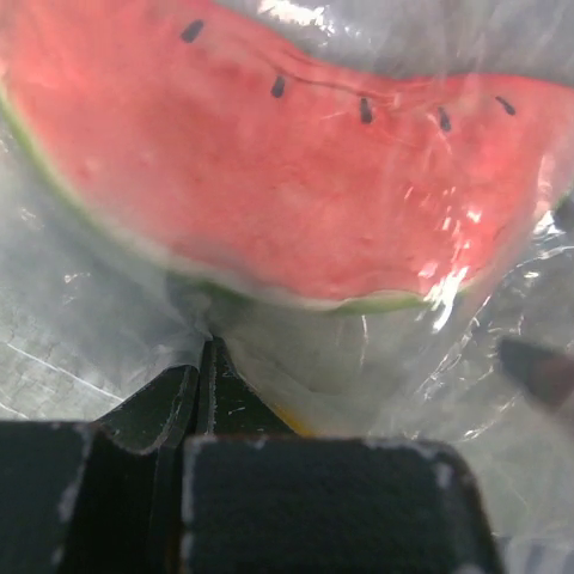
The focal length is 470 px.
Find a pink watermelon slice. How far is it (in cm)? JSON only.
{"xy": [281, 176], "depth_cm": 12.6}
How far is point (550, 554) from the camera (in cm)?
22.9
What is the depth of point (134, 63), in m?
0.112
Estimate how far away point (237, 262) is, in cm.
13.4
